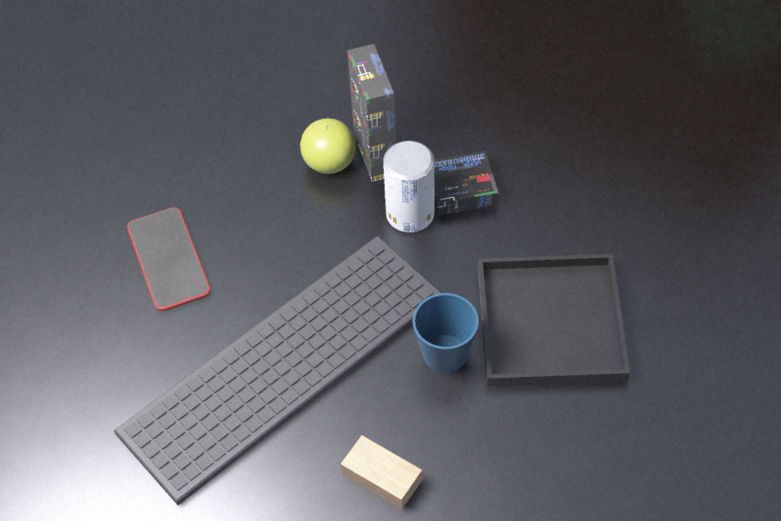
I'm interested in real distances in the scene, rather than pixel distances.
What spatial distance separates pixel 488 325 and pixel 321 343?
217 millimetres

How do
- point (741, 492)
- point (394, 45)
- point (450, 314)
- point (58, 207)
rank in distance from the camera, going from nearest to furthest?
point (741, 492), point (450, 314), point (58, 207), point (394, 45)

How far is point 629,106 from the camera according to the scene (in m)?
1.955

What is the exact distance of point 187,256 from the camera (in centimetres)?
181.7

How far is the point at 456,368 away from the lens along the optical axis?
1.707m

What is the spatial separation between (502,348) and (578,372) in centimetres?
10.4

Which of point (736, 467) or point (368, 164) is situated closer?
point (736, 467)

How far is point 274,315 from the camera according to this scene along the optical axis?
5.746ft

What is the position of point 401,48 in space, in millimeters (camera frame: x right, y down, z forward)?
(17, -319, 2034)

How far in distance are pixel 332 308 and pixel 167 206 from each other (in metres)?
0.296

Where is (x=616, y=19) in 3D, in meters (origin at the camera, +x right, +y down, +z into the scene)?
(0.343, -0.365, 2.054)

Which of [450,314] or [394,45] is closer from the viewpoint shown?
[450,314]

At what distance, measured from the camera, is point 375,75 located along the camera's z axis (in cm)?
177.1

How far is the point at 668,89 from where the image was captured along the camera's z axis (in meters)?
1.971

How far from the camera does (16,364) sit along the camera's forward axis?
173.7 cm

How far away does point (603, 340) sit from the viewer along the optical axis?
5.669 feet

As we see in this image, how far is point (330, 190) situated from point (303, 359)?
0.283 metres

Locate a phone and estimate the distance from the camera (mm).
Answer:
(168, 259), 1814 mm
